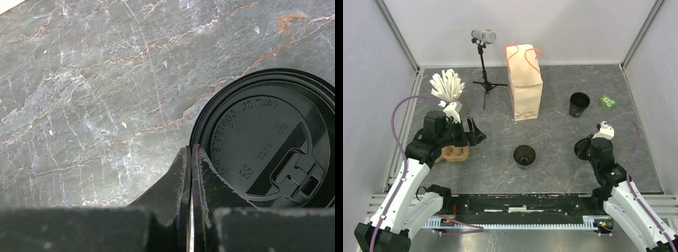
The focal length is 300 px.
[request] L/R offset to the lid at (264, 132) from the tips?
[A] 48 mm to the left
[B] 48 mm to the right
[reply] B
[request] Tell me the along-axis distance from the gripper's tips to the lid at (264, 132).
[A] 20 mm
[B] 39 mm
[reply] B
